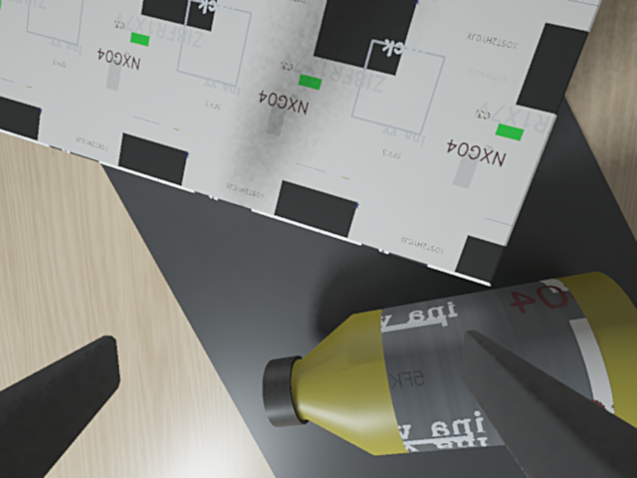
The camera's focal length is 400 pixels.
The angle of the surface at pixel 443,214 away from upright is 90 deg.
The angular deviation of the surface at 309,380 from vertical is 44 deg.
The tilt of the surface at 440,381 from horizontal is 21 deg.
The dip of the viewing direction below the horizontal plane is 74 deg.
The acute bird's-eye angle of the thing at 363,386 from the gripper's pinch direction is 14 deg.
